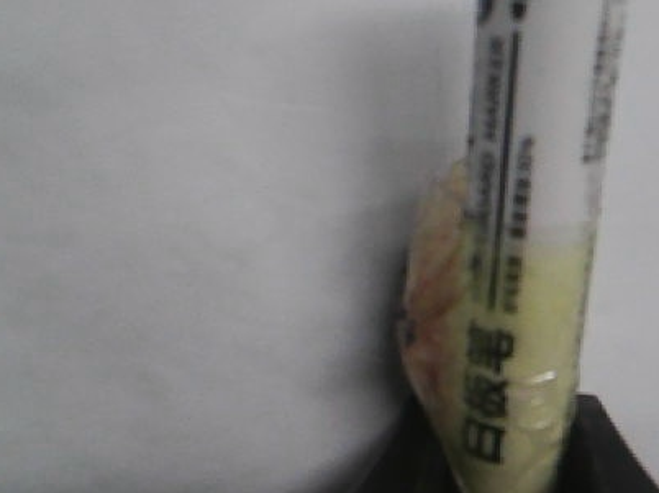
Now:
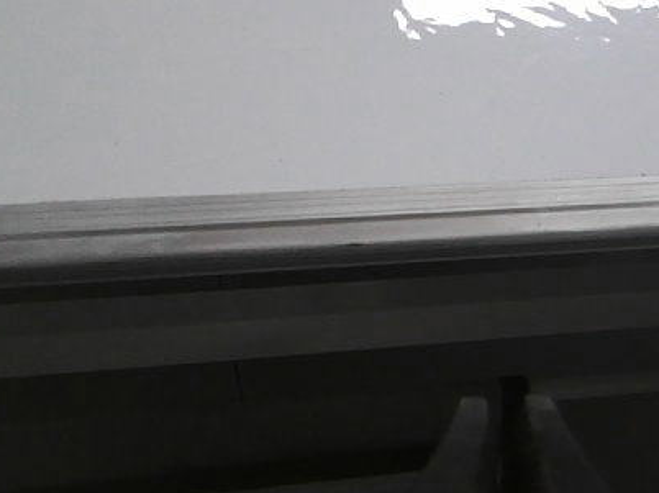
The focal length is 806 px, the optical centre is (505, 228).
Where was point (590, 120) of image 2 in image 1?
out of view
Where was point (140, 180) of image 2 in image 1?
out of view
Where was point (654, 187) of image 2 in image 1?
out of view
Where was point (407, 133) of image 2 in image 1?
out of view
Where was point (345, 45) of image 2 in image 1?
out of view
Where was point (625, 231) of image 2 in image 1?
out of view
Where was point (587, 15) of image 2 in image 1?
out of view
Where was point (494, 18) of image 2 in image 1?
out of view
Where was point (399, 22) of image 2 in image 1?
out of view
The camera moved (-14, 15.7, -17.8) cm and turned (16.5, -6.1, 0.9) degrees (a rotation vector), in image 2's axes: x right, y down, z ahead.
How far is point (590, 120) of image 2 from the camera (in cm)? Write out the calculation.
Same point in image 1: out of view, so can't triangulate
Depth ≈ 25.2 cm
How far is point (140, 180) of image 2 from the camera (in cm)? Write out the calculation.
Same point in image 1: out of view, so can't triangulate
Depth ≈ 22.9 cm
